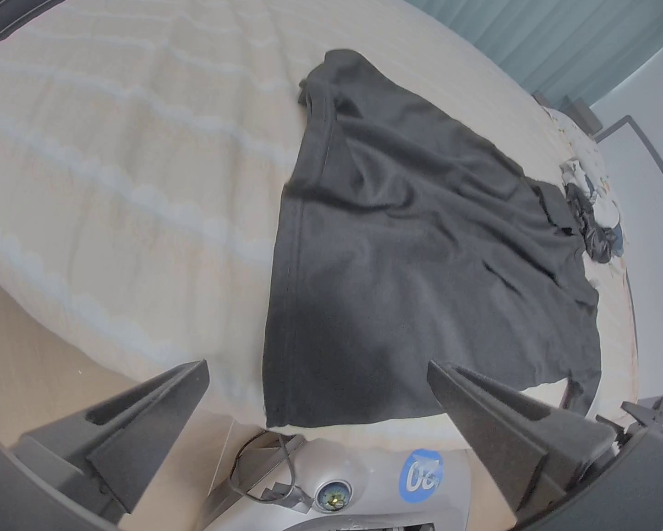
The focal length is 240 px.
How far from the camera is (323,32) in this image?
0.25m

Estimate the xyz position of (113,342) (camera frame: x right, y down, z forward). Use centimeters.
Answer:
(-11.7, 4.4, 9.6)

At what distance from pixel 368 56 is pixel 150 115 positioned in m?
0.30

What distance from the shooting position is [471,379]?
0.07 meters

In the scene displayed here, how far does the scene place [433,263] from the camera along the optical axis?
17.6 centimetres

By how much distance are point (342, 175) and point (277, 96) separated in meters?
0.11

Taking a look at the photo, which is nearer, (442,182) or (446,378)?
(446,378)

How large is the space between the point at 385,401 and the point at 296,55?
334mm

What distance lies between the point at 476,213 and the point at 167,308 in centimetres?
27.2

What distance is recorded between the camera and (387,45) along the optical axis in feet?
1.02

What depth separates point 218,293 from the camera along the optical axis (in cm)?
12.1

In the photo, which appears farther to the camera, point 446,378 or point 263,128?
point 263,128

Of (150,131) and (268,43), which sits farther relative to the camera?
(268,43)

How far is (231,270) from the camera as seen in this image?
0.416ft

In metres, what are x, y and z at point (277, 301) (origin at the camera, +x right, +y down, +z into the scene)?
(-0.030, 0.020, 0.130)

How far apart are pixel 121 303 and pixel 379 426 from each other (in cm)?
17.2

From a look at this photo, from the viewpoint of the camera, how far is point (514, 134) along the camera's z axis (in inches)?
16.06

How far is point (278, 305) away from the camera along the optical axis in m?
0.13

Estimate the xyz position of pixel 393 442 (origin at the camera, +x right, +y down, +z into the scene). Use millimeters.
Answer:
(47, 129, 149)

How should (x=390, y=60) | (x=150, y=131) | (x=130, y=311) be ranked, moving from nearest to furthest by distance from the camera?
(x=130, y=311)
(x=150, y=131)
(x=390, y=60)

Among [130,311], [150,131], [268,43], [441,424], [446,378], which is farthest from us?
[268,43]

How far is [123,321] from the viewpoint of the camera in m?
0.10

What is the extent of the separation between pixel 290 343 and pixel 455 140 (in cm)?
30.3
